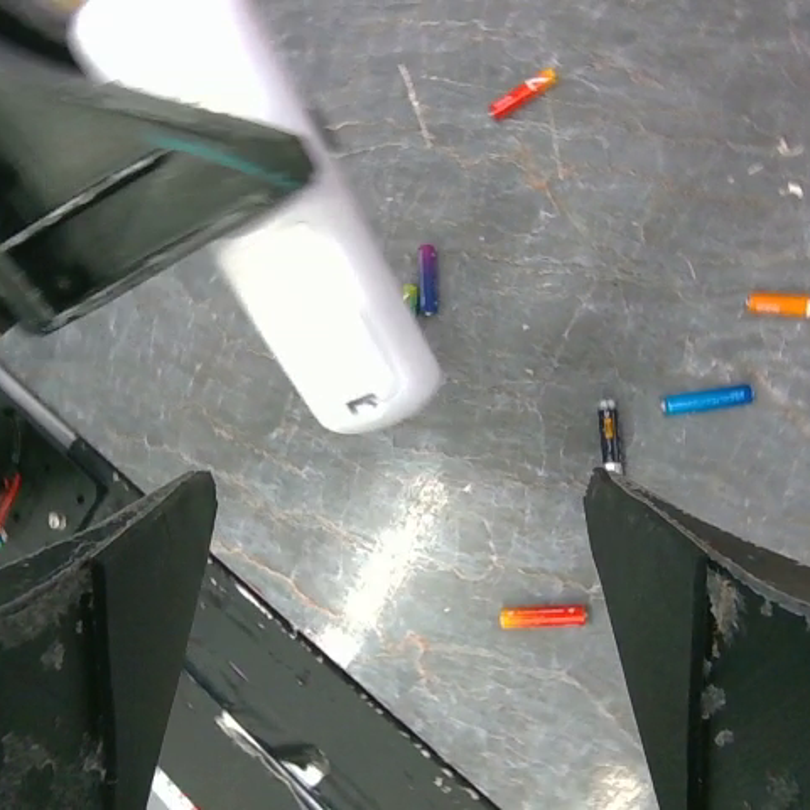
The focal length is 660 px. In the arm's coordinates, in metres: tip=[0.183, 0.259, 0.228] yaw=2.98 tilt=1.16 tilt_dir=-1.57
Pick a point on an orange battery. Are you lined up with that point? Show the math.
Orange battery: at (787, 304)
Going straight down, the gripper lands at: (544, 533)
Gap right in the picture ≈ 0.127 m
Gap up in the picture ≈ 0.107 m
Picture right, in the arm's axes = (cos(yaw), sin(yaw)) = (cos(2.98), sin(2.98)) = (-0.987, 0.161)
Picture up, in the arm's axes = (-sin(yaw), cos(yaw)) = (-0.161, -0.987)
Move = gap right * picture right + gap up * picture up = 0.127 * (-0.987, 0.161) + 0.107 * (-0.161, -0.987) = (-0.143, -0.085) m
New position = tip + move = (0.183, 0.259) + (-0.143, -0.085) = (0.040, 0.174) m
Length of the move = sqrt((-0.143)^2 + (-0.085)^2) = 0.166 m
Lined up (within 0.02 m)? 0.166 >= 0.02, so no
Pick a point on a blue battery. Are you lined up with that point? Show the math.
Blue battery: at (734, 395)
Going straight down, the gripper lands at: (544, 533)
Gap right in the picture ≈ 0.098 m
Gap up in the picture ≈ 0.064 m
Picture right, in the arm's axes = (cos(yaw), sin(yaw)) = (cos(2.98), sin(2.98)) = (-0.987, 0.161)
Picture up, in the arm's axes = (-sin(yaw), cos(yaw)) = (-0.161, -0.987)
Move = gap right * picture right + gap up * picture up = 0.098 * (-0.987, 0.161) + 0.064 * (-0.161, -0.987) = (-0.107, -0.047) m
New position = tip + move = (0.183, 0.259) + (-0.107, -0.047) = (0.076, 0.212) m
Length of the move = sqrt((-0.107)^2 + (-0.047)^2) = 0.117 m
Lined up (within 0.02 m)? 0.117 >= 0.02, so no
